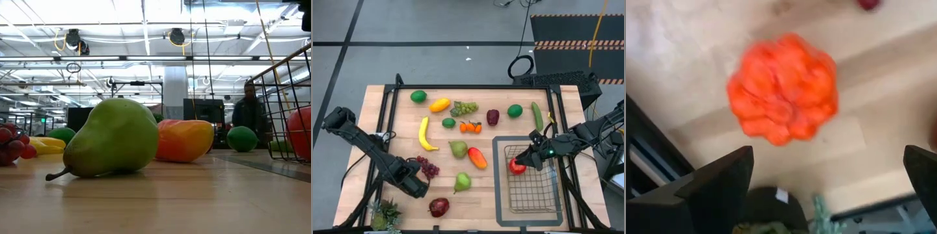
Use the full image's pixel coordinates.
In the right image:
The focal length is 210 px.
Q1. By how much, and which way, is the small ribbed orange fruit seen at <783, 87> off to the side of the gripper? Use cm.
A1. left: 2.5cm

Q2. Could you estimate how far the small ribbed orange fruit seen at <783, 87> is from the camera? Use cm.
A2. around 12.5cm

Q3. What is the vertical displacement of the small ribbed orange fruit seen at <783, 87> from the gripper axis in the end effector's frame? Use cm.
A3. up: 3.0cm

